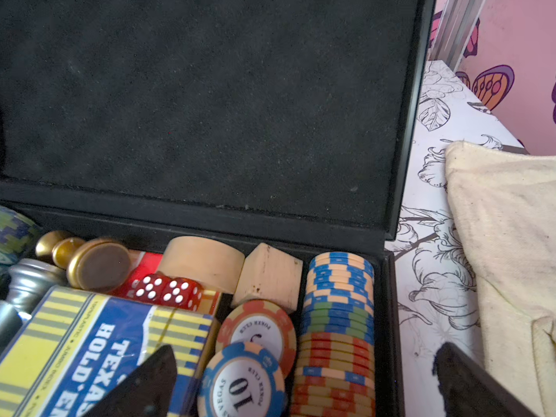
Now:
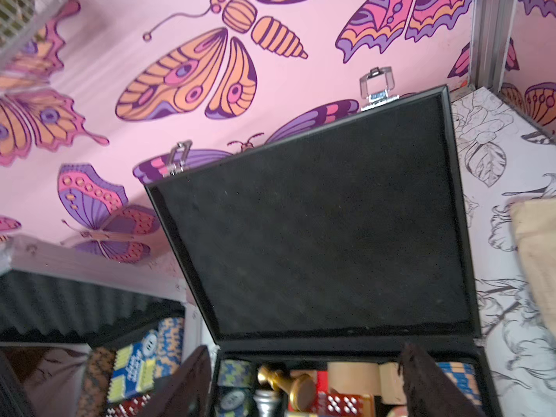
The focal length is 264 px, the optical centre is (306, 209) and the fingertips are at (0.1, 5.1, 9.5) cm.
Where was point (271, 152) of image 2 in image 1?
out of view
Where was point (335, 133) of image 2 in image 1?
out of view
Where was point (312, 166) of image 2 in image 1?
out of view
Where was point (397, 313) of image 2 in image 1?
[294, 195]
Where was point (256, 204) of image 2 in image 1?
out of view
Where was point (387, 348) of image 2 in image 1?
[266, 232]
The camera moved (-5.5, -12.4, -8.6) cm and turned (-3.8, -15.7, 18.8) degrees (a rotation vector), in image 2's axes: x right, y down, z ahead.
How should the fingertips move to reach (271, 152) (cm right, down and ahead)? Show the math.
Same point in image 1: out of view, so can't triangulate
Depth ~ 24.3 cm
Right of the camera ~ -3.2 cm
Down from the camera ~ -4.9 cm
Offset = (right, down, depth) - fingertips = (-3.2, -4.9, 24.3) - (0.1, 5.1, 9.5) = (-3.3, -10.0, 14.8) cm
Between the fingers? no
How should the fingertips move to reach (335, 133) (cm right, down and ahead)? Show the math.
Same point in image 1: out of view, so can't triangulate
Depth ~ 22.0 cm
Right of the camera ~ 2.4 cm
Down from the camera ~ -5.9 cm
Offset = (right, down, depth) - fingertips = (2.4, -5.9, 22.0) - (0.1, 5.1, 9.5) = (2.3, -11.0, 12.5) cm
Between the fingers? no
